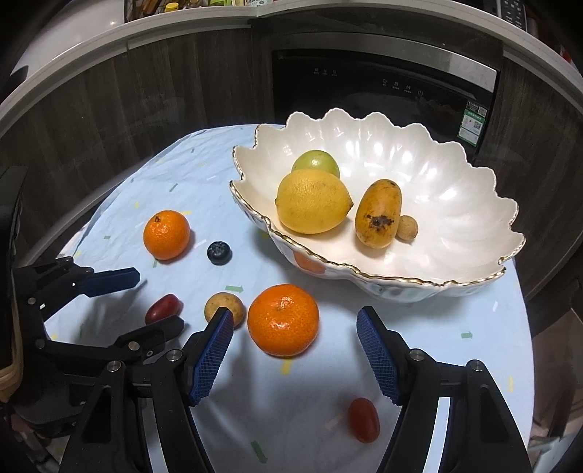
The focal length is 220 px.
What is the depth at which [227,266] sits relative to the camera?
0.185 meters

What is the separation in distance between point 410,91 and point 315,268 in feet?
1.471

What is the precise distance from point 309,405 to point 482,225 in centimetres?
22.2

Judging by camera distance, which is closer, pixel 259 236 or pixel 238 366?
pixel 238 366

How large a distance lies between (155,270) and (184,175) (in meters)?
0.164

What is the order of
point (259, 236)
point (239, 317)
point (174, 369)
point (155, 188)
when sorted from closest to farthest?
point (174, 369), point (239, 317), point (259, 236), point (155, 188)

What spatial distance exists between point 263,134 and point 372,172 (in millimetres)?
145

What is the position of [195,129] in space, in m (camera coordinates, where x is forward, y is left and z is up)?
(0.522, 0.278, 0.339)

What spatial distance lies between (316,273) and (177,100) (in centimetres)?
58.8

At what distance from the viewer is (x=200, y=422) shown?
4.03 inches

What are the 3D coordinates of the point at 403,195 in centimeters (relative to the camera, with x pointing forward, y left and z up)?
(23.8, -12.7, 6.5)

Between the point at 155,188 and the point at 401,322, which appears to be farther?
the point at 155,188

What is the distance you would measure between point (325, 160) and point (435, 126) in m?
0.333

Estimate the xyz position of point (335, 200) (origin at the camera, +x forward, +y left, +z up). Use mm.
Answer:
(163, -30, 37)

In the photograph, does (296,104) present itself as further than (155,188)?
Yes

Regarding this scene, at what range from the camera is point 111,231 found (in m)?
0.211

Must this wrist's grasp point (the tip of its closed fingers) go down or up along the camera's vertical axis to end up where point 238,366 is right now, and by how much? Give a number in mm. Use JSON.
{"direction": "down", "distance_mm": 40}

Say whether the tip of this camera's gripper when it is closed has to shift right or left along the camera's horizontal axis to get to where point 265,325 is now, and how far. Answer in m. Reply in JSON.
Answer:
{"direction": "left", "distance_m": 0.018}

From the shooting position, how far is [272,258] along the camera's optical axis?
0.621 feet

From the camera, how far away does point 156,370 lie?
2.41 inches

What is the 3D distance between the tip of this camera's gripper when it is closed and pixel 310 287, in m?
0.043

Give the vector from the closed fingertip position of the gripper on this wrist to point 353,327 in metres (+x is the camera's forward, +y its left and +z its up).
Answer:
(0.019, -0.040, -0.017)

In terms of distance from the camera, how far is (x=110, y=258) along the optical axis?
7.28 inches

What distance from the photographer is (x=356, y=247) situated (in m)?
0.186

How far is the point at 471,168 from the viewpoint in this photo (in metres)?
0.198

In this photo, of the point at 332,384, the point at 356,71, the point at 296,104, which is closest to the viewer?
the point at 332,384

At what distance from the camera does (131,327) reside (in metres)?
0.142
